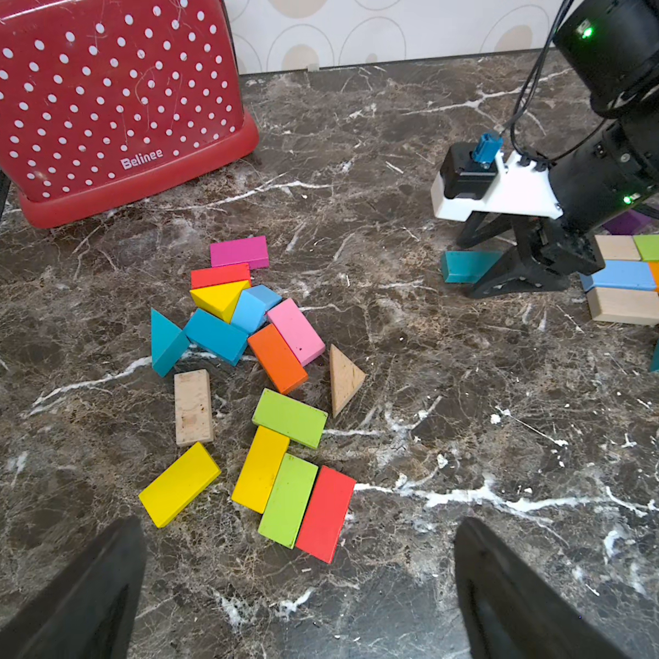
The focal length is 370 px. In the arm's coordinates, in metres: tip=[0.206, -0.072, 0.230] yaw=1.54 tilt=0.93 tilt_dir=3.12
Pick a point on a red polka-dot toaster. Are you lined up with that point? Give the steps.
Red polka-dot toaster: pixel (91, 92)
Spot straight below the gripper: (296, 527)
Error right in the picture ≈ -0.182 m
Error up in the picture ≈ 0.326 m
Picture right, in the arm's axes = (cos(yaw), sin(yaw)) = (cos(1.54), sin(1.54)) = (0.031, 1.000)
Picture up, in the arm's axes = (-sin(yaw), cos(yaw)) = (-1.000, 0.031)
Move = error right * picture right + error up * picture up = -0.182 * (0.031, 1.000) + 0.326 * (-1.000, 0.031) = (-0.332, -0.172) m
New position = tip + move = (0.206, -0.072) + (-0.332, -0.172) = (-0.126, -0.244) m
Length of the move = sqrt((-0.332)^2 + (-0.172)^2) = 0.374 m
Lined up (within 0.02 m)? 0.374 >= 0.02, so no
